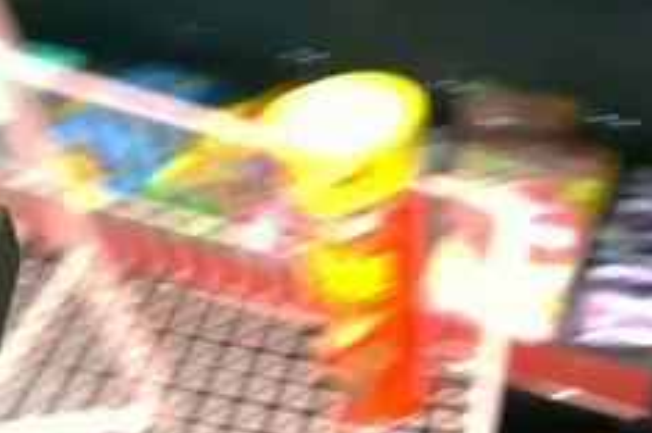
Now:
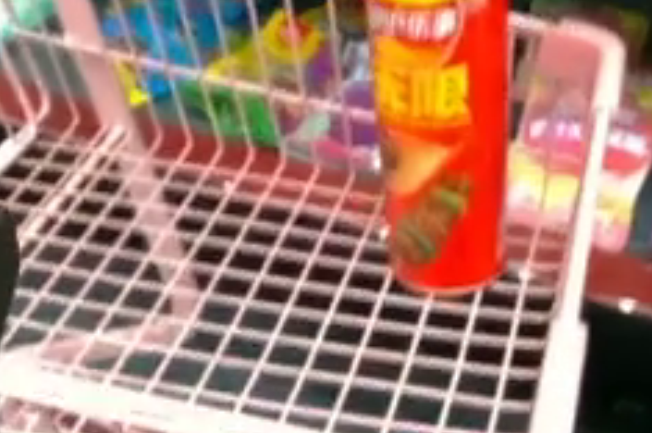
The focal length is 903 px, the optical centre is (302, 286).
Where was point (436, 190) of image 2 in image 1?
[367, 347]
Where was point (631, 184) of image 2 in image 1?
[558, 277]
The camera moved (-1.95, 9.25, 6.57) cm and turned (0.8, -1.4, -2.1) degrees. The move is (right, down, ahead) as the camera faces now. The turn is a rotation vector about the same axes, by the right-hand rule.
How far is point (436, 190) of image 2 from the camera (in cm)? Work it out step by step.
In image 1: (367, 347)
Lens distortion: small
With the camera's turn undone = (367, 347) rotated by (-0.8, 1.4, 2.1) degrees = (387, 363)
Disparity in y = 363 - 190 = 173 px
Pixels from centre = 363 - 286 = 77 px
Depth = (focal length · move down - pixels from centre · move ahead) / disparity = (903 · 9.25 - 77 · 6.57) / 173 = (8352.75 - 505.89) / 173 = 7846.86 / 173 = 45.4 cm
